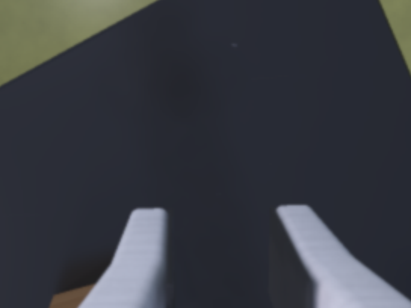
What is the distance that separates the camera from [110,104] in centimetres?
26.0

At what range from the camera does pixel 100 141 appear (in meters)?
0.265

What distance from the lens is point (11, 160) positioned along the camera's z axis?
0.863 feet

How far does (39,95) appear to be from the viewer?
0.838 feet

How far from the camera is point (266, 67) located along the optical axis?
0.862 ft

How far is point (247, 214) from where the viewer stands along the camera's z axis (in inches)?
11.15
